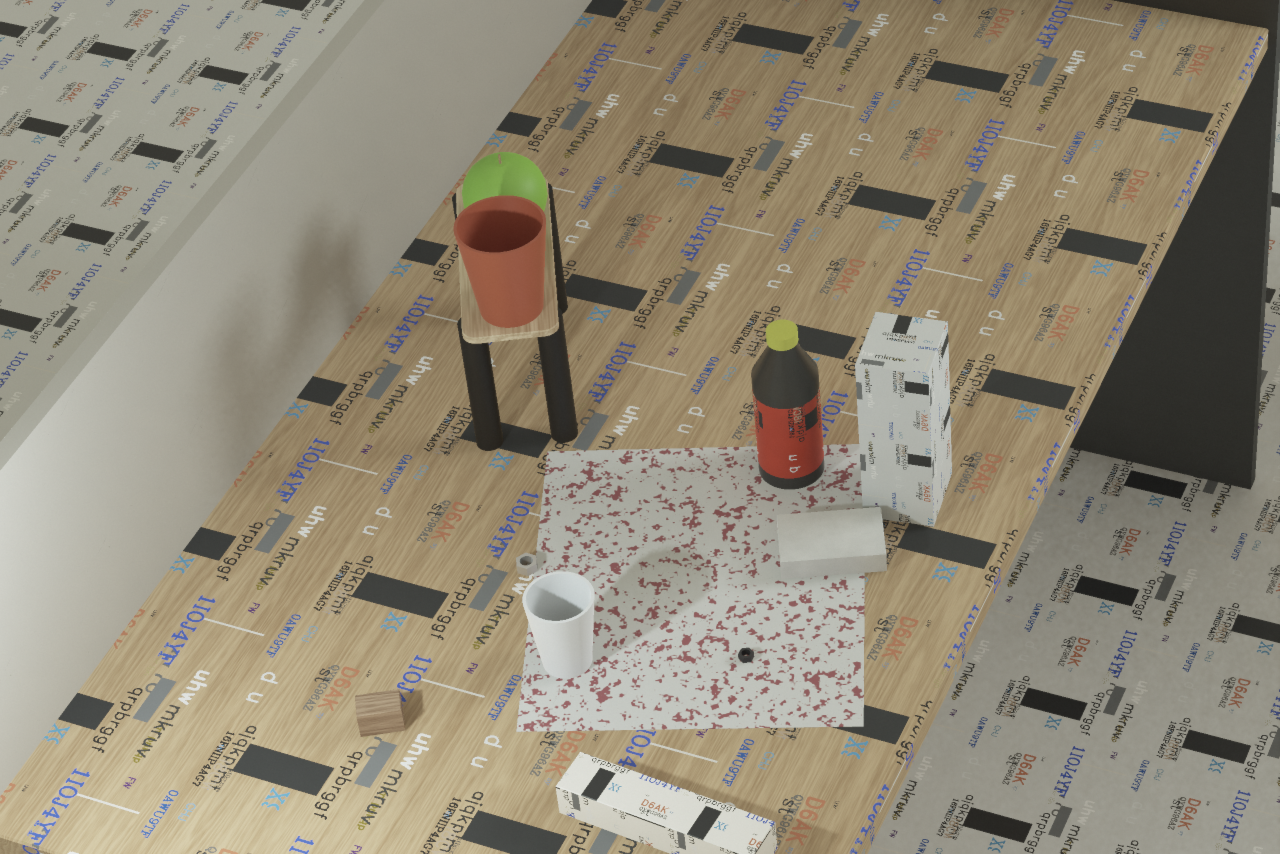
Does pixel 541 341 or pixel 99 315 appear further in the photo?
pixel 99 315

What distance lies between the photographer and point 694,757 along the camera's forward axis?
2.930 meters

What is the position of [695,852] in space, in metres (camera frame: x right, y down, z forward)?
(0.048, 0.367, 2.830)

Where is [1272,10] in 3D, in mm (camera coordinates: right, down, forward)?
(701, -462, 3632)

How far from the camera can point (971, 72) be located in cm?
363.8

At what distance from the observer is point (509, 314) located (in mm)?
3128

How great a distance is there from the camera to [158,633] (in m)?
3.102

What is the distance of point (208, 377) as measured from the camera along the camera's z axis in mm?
3152

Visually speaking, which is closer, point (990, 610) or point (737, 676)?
point (737, 676)

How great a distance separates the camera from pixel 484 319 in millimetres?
3153

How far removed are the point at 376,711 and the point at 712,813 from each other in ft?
1.108

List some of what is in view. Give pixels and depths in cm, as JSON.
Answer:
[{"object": "block", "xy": [379, 712], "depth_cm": 296.4}]

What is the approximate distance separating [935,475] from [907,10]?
32.63 inches

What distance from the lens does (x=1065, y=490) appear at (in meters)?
4.154

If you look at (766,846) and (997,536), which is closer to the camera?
(766,846)

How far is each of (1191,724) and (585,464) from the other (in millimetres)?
990

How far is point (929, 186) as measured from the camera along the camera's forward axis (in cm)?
349.7

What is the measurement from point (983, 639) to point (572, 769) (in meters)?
1.194
